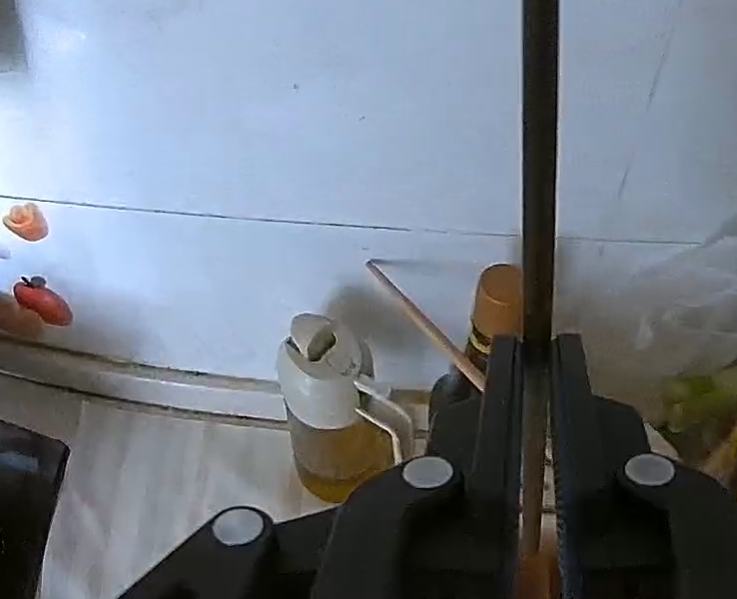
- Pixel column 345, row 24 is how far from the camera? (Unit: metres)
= 0.268
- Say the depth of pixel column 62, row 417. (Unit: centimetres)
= 52.4
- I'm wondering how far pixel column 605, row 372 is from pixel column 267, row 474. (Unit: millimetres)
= 283
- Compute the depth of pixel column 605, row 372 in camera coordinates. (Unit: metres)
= 0.426
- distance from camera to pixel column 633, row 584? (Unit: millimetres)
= 68
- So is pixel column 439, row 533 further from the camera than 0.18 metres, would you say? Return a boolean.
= false
